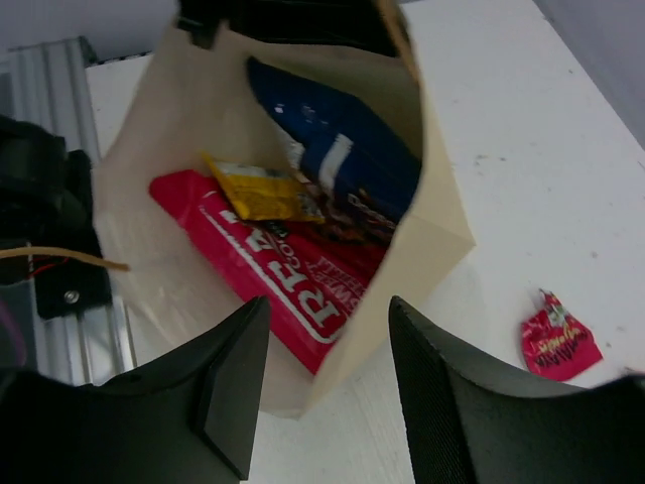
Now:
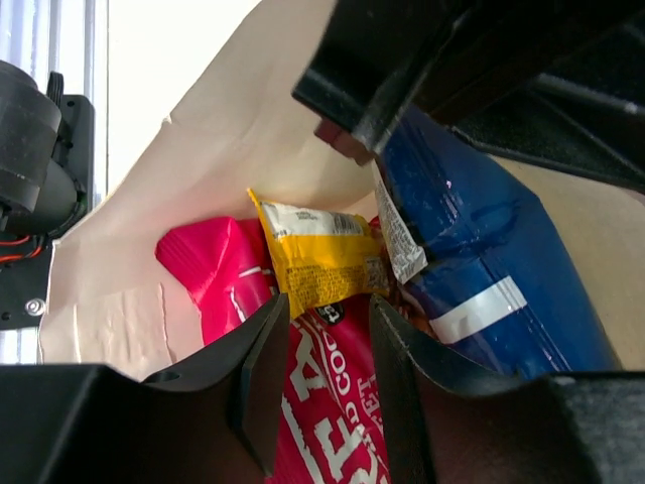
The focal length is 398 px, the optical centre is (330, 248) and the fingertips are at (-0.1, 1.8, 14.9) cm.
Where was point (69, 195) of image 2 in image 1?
[82, 214]
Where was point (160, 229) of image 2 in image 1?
[149, 178]
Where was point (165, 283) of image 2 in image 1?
[160, 212]
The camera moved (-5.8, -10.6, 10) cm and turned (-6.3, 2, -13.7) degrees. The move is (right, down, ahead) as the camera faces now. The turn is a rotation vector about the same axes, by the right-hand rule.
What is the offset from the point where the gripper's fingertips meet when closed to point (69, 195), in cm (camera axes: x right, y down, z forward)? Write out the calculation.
In image 1: (82, 214)
Lens distortion: small
Corrected for the turn = (82, 214) rotated by (6.3, -2, 13.7) degrees = (77, 106)
Disparity in y = 106 - 195 = -89 px
Pixels from centre = 106 - 248 = -142 px
Depth = (focal length * move down - pixels from centre * move ahead) / disparity = (398 * (-10.6) - (-142) * 10) / (-89) = (-4218.8 - (-1420)) / (-89) = -2798.8 / (-89) = 31.4 cm
Right of the camera ~ -20.9 cm
Down from the camera ~ -4.3 cm
From the fingertips = (right, down, depth) - fingertips = (-20.9, -4.3, 31.4) - (-0.1, 1.8, 14.9) = (-20.8, -6.1, 16.5) cm
Would closing now pinch that exact spot? no
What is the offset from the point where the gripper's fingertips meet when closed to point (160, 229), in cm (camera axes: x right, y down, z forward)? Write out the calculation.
In image 1: (149, 178)
Lens distortion: small
Corrected for the turn = (149, 178) rotated by (6.3, -2, 13.7) degrees = (154, 86)
Disparity in y = 86 - 229 = -143 px
Pixels from centre = 86 - 248 = -162 px
Depth = (focal length * move down - pixels from centre * move ahead) / disparity = (398 * (-10.6) - (-162) * 10) / (-143) = (-4218.8 - (-1620)) / (-143) = -2598.8 / (-143) = 18.2 cm
Right of the camera = (x - centre x) * depth / focal length = (160 - 330) * 18.2 / 398 = -7.8 cm
Down from the camera = (y - centre y) * depth / focal length = (229 - 248) * 18.2 / 398 = -0.9 cm
From the fingertips = (right, down, depth) - fingertips = (-7.8, -0.9, 18.2) - (-0.1, 1.8, 14.9) = (-7.7, -2.7, 3.3) cm
Would closing now pinch that exact spot? no
